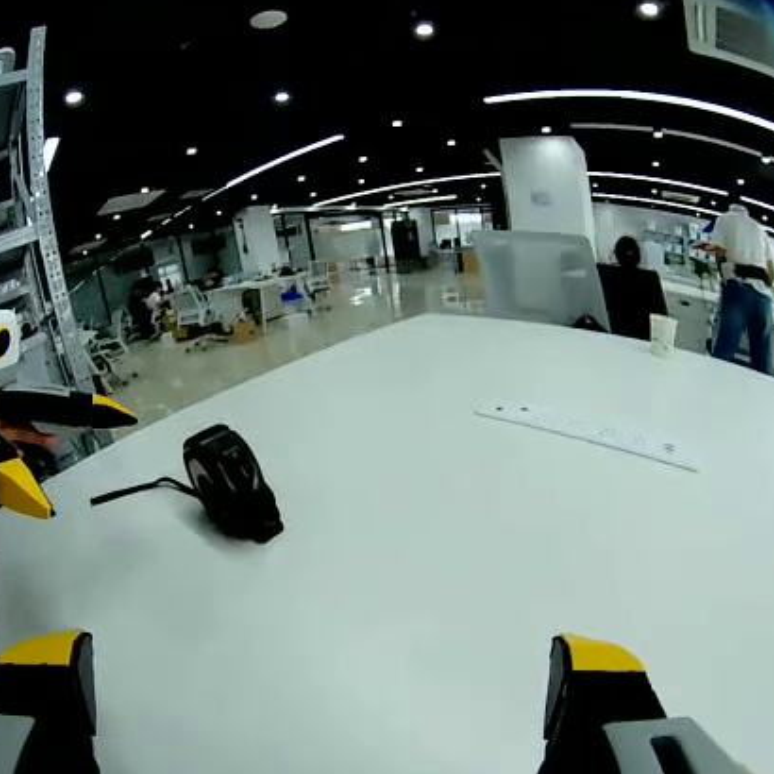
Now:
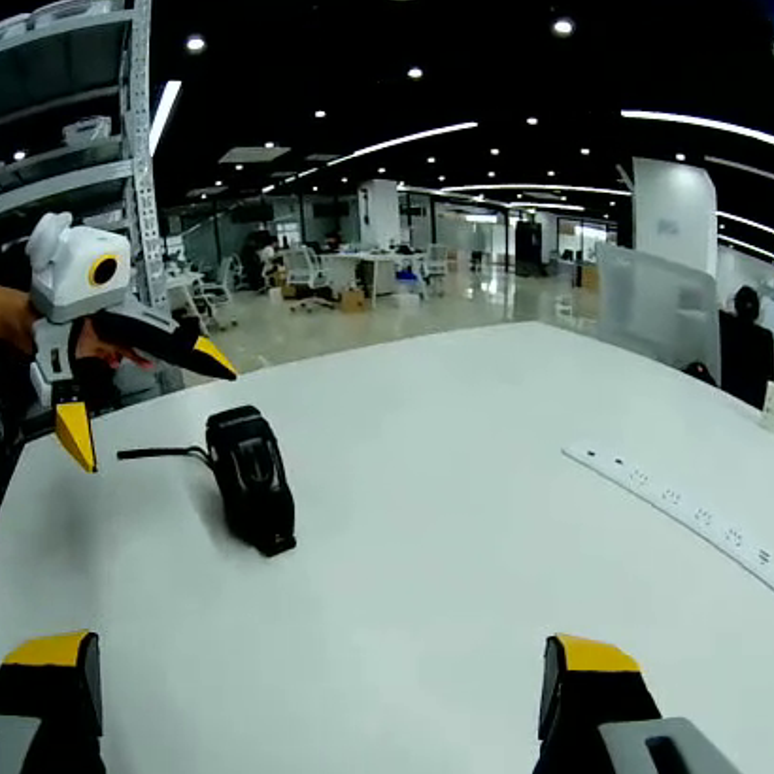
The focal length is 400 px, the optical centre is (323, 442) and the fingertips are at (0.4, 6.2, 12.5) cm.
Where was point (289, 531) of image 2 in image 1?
[276, 517]
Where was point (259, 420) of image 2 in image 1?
[230, 433]
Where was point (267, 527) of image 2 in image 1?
[256, 520]
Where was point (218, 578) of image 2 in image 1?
[217, 580]
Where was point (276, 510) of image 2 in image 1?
[261, 504]
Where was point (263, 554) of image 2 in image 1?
[257, 542]
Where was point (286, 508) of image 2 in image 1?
[268, 501]
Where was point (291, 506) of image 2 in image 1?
[272, 498]
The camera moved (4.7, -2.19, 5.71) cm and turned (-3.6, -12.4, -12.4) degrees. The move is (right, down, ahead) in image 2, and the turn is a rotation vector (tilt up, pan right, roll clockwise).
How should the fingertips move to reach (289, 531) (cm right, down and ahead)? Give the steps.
In image 1: (276, 517)
Lens distortion: small
Corrected for the turn = (276, 517) rotated by (3.6, 12.4, 12.4) degrees = (350, 489)
Parallax in x = 350 - 289 = 61 px
Pixels from centre = 350 - 323 = 27 px
Depth = (focal length * move right - pixels from centre * move ahead) / parallax = (400 * 4.7 - 27 * 5.71) / 61 = (1880 - 154.17) / 61 = 1725.83 / 61 = 28.3 cm
Right of the camera = (x - centre x) * depth / focal length = (289 - 323) * 28.3 / 400 = -2.4 cm
Down from the camera = (y - centre y) * depth / focal length = (531 - 442) * 28.3 / 400 = 6.3 cm
From the fingertips = (right, down, depth) - fingertips = (-2.4, 6.3, 28.3) - (0.4, 6.2, 12.5) = (-2.8, 0.1, 15.8) cm
Would the fingertips close on that exact spot? no
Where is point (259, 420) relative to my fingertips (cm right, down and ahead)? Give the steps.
In image 1: (230, 433)
Lens distortion: small
Corrected for the turn = (230, 433) rotated by (3.6, 12.4, 12.4) degrees = (324, 398)
Parallax in x = 324 - 259 = 65 px
Pixels from centre = 324 - 323 = 1 px
Depth = (focal length * move right - pixels from centre * move ahead) / parallax = (400 * 4.7 - 1 * 5.71) / 65 = (1880 - 5.71) / 65 = 1874.29 / 65 = 28.8 cm
Right of the camera = (x - centre x) * depth / focal length = (259 - 323) * 28.8 / 400 = -4.6 cm
Down from the camera = (y - centre y) * depth / focal length = (420 - 442) * 28.8 / 400 = -1.6 cm
From the fingertips = (right, down, depth) - fingertips = (-4.6, -1.6, 28.8) - (0.4, 6.2, 12.5) = (-5.0, -7.8, 16.3) cm
Would the fingertips close on that exact spot? no
